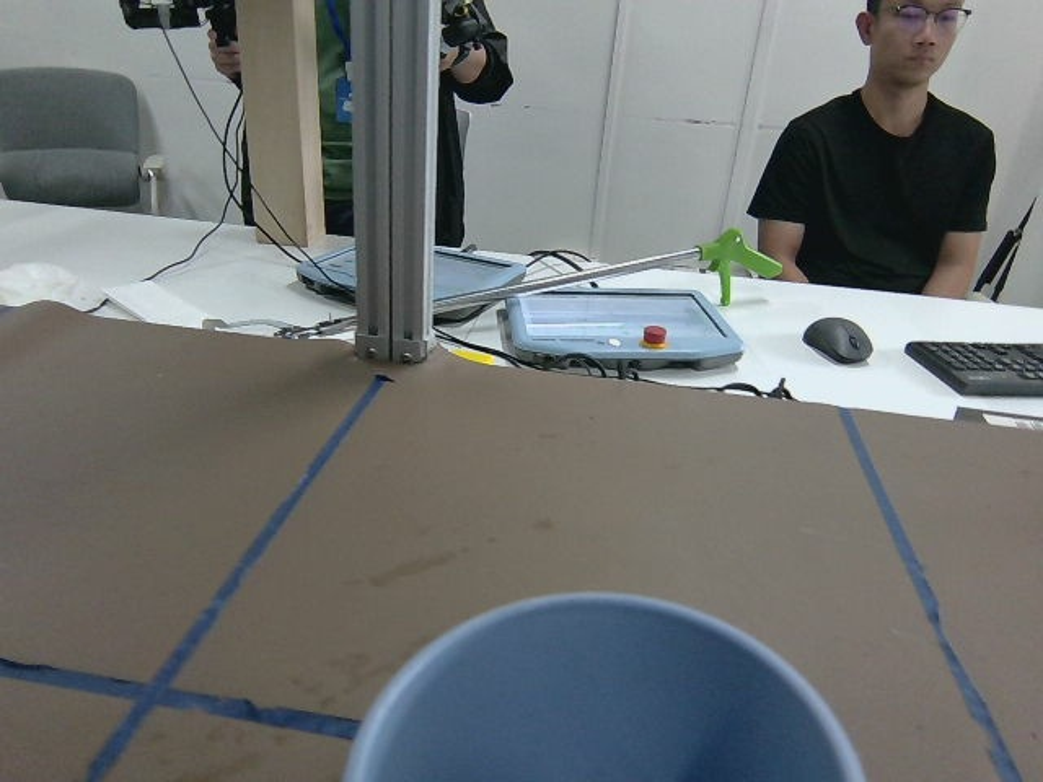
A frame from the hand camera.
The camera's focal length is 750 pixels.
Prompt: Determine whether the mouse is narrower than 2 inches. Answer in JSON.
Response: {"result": false}

